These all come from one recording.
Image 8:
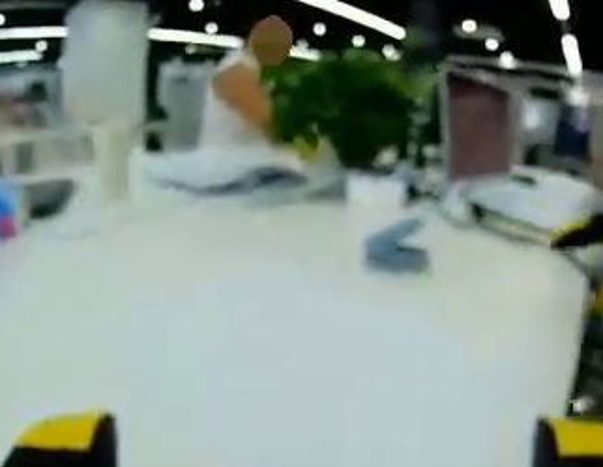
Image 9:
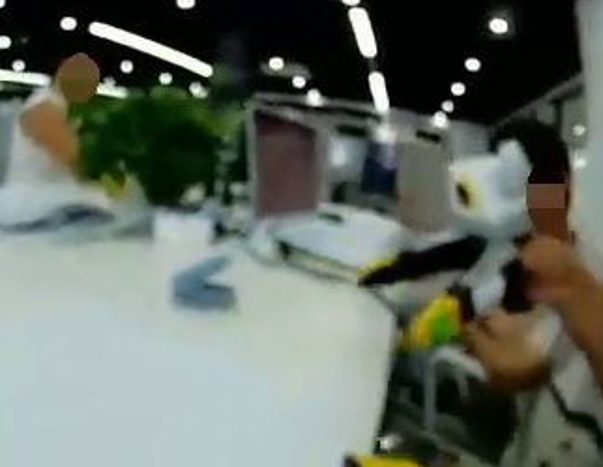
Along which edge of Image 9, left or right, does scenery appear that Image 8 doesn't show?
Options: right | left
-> right
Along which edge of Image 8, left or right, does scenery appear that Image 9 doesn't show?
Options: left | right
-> left
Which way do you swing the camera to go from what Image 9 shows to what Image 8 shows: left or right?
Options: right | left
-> left
